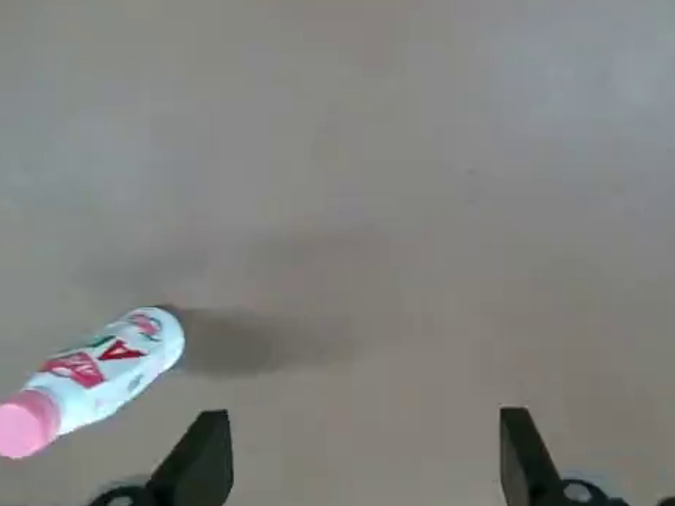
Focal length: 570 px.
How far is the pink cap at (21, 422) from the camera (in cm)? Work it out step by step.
True size: about 3.8 cm
Opposite edges: (8, 400), (38, 450)
Size in pixels = sqrt((38 - 8)^2 + (450 - 400)^2) = 58 px
Distance = focal length * true size / size in pixels = 570 * 3.8 / 58 = 37.3 cm
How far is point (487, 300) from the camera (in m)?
0.550
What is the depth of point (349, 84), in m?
0.534
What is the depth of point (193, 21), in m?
0.535
